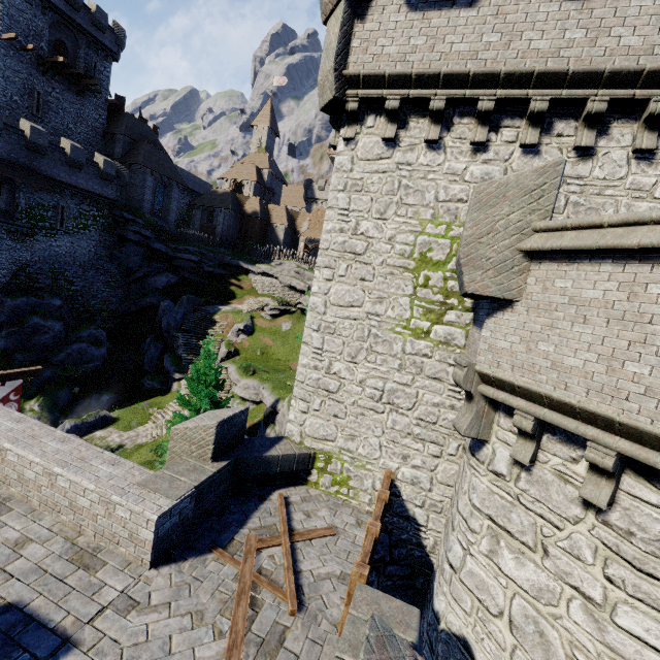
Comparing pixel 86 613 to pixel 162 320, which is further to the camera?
pixel 162 320

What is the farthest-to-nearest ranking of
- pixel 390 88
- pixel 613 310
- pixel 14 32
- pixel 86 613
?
pixel 14 32 > pixel 390 88 > pixel 86 613 > pixel 613 310

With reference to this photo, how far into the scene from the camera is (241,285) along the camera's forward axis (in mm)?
42750

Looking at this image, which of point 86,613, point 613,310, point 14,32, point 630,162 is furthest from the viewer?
point 14,32

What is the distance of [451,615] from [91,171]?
134ft

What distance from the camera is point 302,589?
235 inches

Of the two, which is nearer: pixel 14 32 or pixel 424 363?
pixel 424 363

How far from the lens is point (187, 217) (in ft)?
197

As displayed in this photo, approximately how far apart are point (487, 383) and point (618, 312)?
2.24 metres

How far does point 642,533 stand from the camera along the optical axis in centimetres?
416

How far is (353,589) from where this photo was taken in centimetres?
513

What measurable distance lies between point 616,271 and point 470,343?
2.98 meters

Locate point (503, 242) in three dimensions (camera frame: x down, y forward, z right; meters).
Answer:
(-1.43, 5.42, 2.85)

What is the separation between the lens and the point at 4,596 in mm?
4938

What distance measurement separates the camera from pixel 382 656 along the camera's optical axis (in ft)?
10.6

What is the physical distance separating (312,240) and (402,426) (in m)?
44.7

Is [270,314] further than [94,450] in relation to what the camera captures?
Yes

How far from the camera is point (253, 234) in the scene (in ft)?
161

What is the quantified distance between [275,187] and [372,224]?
5579 cm

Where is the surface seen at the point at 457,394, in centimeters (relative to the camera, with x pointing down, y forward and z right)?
(151, 774, 299)

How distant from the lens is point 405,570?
321 inches

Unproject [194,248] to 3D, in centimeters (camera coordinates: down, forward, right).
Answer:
(-1012, 4075, -1675)

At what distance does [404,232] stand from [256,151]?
2366 inches
